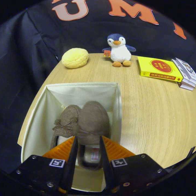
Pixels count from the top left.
**Question:** From this vantage point, how far off is the plush penguin at pixel (119, 50) in mm?
**Answer:** 416

**Question:** Along the viewing direction, how far away is the open cream fabric box at pixel (39, 122) in mm?
**Answer:** 186

**Question:** Tell me the distance from the camera to the brown felt-like shoe at pixel (93, 121). In mm, please.
**Answer:** 225

**Question:** Quick one: pixel (148, 94) or the round yellow bun at pixel (75, 57), which is farther out from the camera?
**Answer:** round yellow bun at pixel (75, 57)

**Question:** How far is the wooden counter at pixel (156, 114) from me, looking through this camera in mm?
**Answer:** 304

**Question:** Is it the case that pixel (110, 59) lies farther from the camera than pixel (54, 137)?
**Answer:** yep

